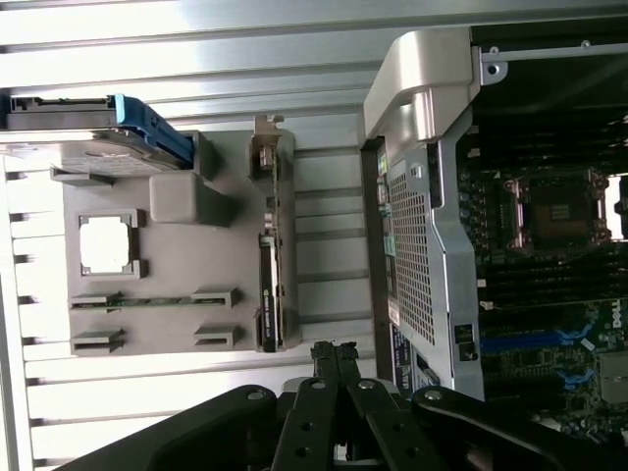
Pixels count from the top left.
Operator: Tell me the distance between the spot at pixel (73, 416) and the gpu at (270, 265). I need it in inches. No need to be exact.
Robot: It comes to 11 in.
Operator: Tell me which of the gpu at (270, 265) and the spot at pixel (73, 416) is more distant from the lens.
Robot: The spot at pixel (73, 416) lies farther out.
Operator: Checking: how far is the holder at (177, 201) from my camera right now in inches? No need to be exact.
Robot: That's 9 in.
Operator: For this image, determine the depth of the spot at pixel (259, 227). I need it in inches. No need to be exact.
Robot: Close to 14 in.
Operator: What distance is the spot at pixel (149, 57) from the camera at in inches? No need to be exact.
Robot: Depth: 14 in.
